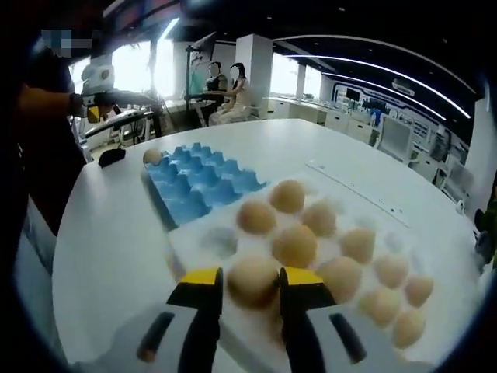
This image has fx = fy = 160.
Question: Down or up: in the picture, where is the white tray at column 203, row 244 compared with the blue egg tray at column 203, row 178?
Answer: Down

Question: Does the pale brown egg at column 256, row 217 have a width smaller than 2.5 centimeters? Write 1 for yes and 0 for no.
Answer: 0

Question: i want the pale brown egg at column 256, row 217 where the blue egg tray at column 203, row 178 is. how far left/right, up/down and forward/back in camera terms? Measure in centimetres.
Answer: Left 7.9 centimeters / up 4.6 centimeters / forward 8.5 centimeters

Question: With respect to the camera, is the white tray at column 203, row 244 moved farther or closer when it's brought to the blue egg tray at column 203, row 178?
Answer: Farther

